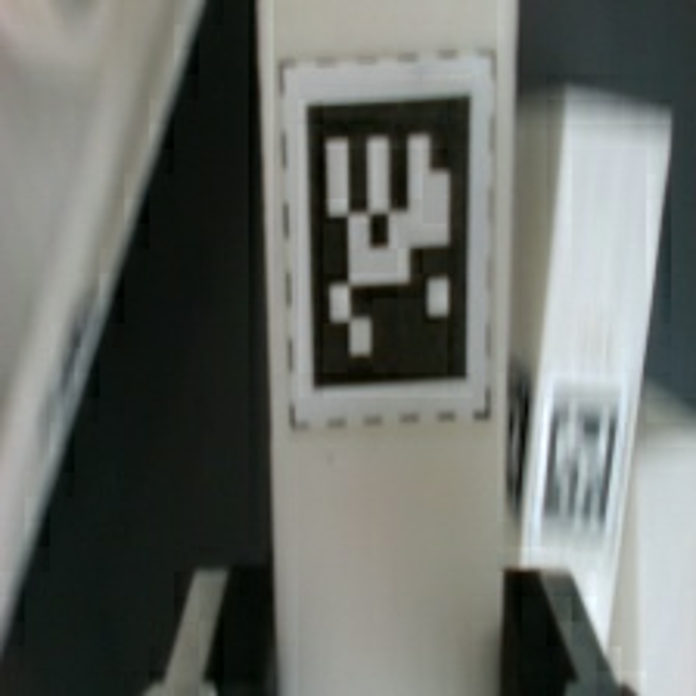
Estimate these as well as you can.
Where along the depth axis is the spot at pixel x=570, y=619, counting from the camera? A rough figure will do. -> Somewhere near 8cm.
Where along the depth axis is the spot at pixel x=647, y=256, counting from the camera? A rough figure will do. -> Somewhere near 13cm.
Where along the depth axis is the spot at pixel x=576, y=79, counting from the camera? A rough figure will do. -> Somewhere near 15cm.
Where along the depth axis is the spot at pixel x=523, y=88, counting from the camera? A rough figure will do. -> Somewhere near 15cm.
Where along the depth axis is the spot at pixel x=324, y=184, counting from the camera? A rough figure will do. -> Somewhere near 7cm.
